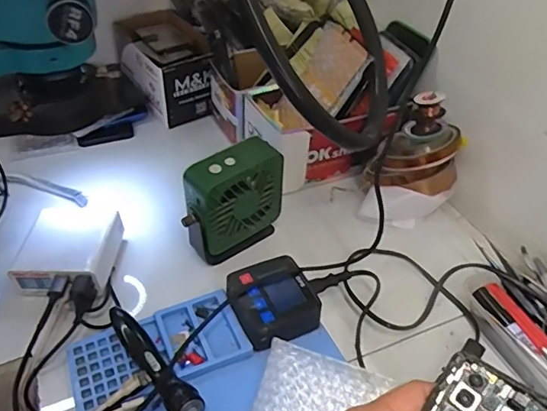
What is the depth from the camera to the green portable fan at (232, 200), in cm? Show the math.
Edge pixels: (232, 145), (232, 256)
True span parallel to the image plane ~ 11.3 cm
Apparent span = 256 - 145 = 111 px
Focal length ~ 490 px
Distance from the camera = focal length * true span / apparent span = 490 * 11.3 / 111 = 49.9 cm
